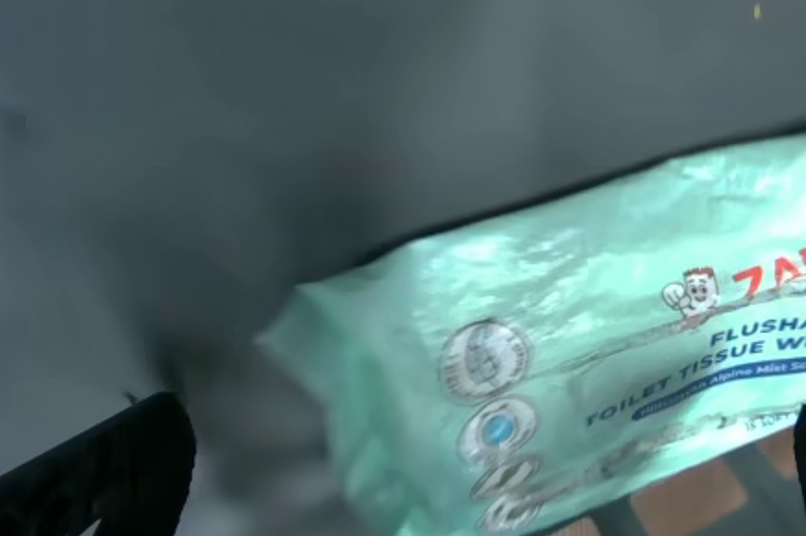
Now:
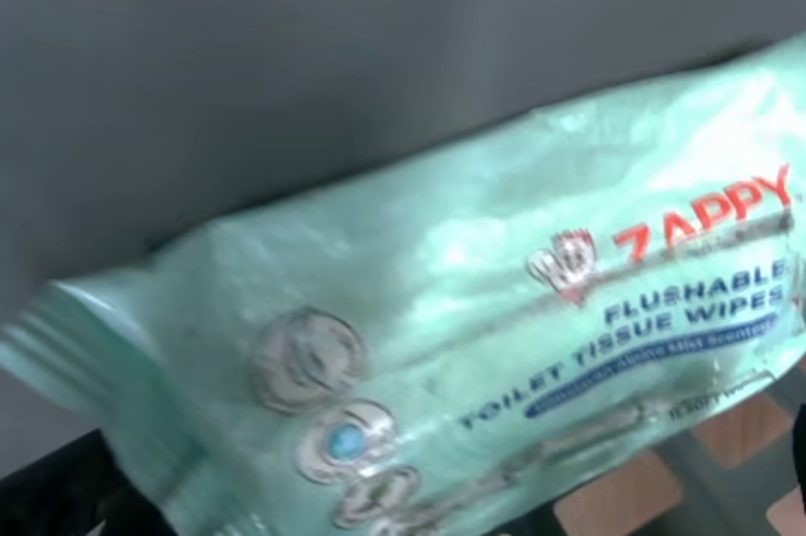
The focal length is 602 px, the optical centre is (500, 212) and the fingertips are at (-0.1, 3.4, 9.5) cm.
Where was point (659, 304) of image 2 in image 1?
[756, 333]
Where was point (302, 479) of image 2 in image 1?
[458, 459]
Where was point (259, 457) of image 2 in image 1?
[430, 438]
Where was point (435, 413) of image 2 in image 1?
[568, 411]
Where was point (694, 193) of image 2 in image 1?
[803, 241]
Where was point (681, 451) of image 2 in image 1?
[748, 463]
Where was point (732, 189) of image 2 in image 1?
out of view
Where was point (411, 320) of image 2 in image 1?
[568, 333]
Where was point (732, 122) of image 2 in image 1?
out of view
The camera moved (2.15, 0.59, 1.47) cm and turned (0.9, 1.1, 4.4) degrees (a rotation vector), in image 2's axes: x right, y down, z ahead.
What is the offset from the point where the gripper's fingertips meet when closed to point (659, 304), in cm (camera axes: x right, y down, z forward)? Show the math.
Same point in image 1: (756, 333)
Lens distortion: small
Without the rotation = (756, 333) rotated by (-0.9, -1.1, -4.4) degrees = (752, 322)
Parallax in x = 752 − 659 = 93 px
Pixels from centre = 752 − 500 = 252 px
Depth = (focal length × move right − pixels from centre × move ahead) / parallax = (602 × 2.15 − 252 × 1.47) / 93 = (1294.3 − 370.44) / 93 = 923.86 / 93 = 9.9 cm
Right of the camera = (x − centre x) × depth / focal length = (659 − 500) × 9.9 / 602 = 2.6 cm
Down from the camera = (y − centre y) × depth / focal length = (304 − 212) × 9.9 / 602 = 1.5 cm
From the fingertips = (right, down, depth) − fingertips = (2.6, 1.5, 9.9) − (-0.1, 3.4, 9.5) = (2.7, -1.9, 0.4) cm
Between the fingers? maybe
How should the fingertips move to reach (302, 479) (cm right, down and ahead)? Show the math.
Same point in image 1: (458, 459)
Lens distortion: small
Without the rotation = (458, 459) rotated by (-0.9, -1.1, -4.4) degrees = (466, 473)
Parallax in x = 466 − 302 = 164 px
Pixels from centre = 466 − 500 = -34 px
Depth = (focal length × move right − pixels from centre × move ahead) / parallax = (602 × 2.15 − (-34) × 1.47) / 164 = (1294.3 − (-49.98)) / 164 = 1344.28 / 164 = 8.2 cm
Right of the camera = (x − centre x) × depth / focal length = (302 − 500) × 8.2 / 602 = -2.7 cm
Down from the camera = (y − centre y) × depth / focal length = (479 − 212) × 8.2 / 602 = 3.6 cm
From the fingertips = (right, down, depth) − fingertips = (-2.7, 3.6, 8.2) − (-0.1, 3.4, 9.5) = (-2.6, 0.2, -1.3) cm
Between the fingers? maybe
